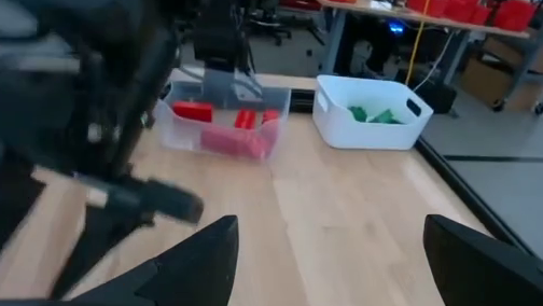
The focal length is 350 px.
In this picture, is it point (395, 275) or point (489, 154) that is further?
point (489, 154)

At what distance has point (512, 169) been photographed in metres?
2.276

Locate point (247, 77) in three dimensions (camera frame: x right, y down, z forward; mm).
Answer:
(-40, -131, 620)

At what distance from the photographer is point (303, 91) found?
0.718 meters

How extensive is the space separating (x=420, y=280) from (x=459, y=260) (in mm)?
338

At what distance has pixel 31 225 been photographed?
1.211 ft

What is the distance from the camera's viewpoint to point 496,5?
7.918 ft

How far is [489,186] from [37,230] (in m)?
2.316

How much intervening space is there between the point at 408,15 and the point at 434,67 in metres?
0.798

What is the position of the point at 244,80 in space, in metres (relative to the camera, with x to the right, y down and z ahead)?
(-0.046, -0.126, 0.621)

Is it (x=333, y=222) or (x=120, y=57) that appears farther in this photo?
(x=333, y=222)

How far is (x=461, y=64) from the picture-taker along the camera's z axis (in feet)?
11.224

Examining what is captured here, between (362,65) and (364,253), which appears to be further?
(362,65)

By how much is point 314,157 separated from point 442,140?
2228mm

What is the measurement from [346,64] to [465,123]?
110.3 cm

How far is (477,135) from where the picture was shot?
2.616 metres

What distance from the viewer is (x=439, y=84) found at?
9.189 feet

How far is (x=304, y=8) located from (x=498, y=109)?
2115mm

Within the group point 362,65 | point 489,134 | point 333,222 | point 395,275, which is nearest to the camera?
point 395,275

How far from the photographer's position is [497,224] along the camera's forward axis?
45.5cm

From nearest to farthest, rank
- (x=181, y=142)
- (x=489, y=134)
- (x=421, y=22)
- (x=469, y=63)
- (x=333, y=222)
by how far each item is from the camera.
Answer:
(x=333, y=222) → (x=181, y=142) → (x=421, y=22) → (x=489, y=134) → (x=469, y=63)

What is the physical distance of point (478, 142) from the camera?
251.4 centimetres

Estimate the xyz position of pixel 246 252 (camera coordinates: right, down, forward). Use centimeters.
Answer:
(-2.7, 10.8, 37.6)
